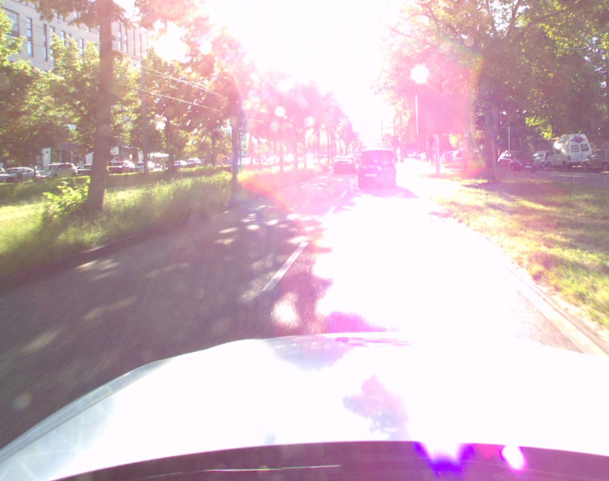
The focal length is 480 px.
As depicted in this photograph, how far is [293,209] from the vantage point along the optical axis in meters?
14.0

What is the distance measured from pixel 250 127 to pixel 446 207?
5502cm

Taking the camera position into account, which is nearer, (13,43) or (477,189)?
(477,189)

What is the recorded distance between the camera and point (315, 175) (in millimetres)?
33754

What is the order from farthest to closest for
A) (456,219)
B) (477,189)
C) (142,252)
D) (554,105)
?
(554,105)
(477,189)
(456,219)
(142,252)

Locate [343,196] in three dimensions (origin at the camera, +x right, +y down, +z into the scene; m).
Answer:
(1.53, -1.64, 17.72)

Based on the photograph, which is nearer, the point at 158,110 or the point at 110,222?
the point at 110,222

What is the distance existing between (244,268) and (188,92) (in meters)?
35.5

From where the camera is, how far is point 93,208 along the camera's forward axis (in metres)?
10.4

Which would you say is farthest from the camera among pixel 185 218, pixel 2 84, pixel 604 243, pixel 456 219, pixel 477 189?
pixel 2 84

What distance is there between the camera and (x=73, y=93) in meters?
27.9

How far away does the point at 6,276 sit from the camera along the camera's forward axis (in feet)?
21.1

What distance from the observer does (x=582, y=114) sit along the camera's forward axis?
38.0m

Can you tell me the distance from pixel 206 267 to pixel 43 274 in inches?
78.8

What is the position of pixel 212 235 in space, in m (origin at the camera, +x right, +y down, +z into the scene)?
(-1.77, -0.16, 9.92)

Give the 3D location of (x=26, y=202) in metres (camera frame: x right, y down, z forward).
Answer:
(-10.08, -1.56, 19.18)

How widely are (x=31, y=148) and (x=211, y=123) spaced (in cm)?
1561

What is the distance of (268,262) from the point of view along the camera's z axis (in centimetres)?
716

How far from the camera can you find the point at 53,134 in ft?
140

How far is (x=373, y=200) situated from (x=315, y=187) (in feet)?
20.9

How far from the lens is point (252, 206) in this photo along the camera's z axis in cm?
1526

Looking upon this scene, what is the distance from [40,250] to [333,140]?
62614mm

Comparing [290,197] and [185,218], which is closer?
[185,218]
